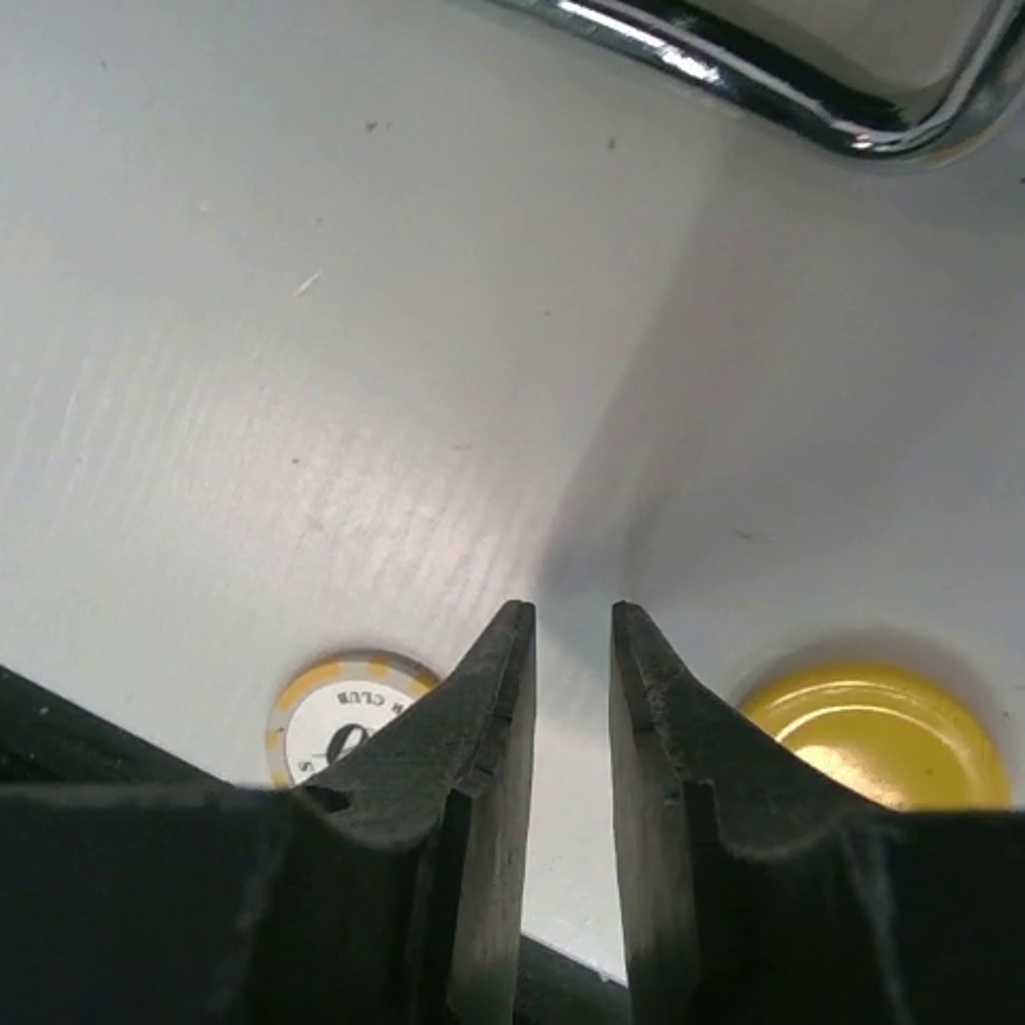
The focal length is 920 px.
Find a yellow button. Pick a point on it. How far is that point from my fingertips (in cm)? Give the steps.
Where the fingertips would meet: pixel (572, 617), depth ≈ 14.9 cm
Yellow button: pixel (865, 720), depth ≈ 15.1 cm
Forward = object depth - fingertip depth = 15.1 - 14.9 = 0.2 cm
Right of the fingertips ≈ 4.8 cm
Down from the fingertips ≈ 1.7 cm
Straight-line distance = √(forward² + right² + down²) = √(0.2² + 4.8² + 1.7²) = 5.1 cm
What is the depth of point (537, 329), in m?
0.146
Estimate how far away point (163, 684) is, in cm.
17.4
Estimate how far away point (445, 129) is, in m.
0.140
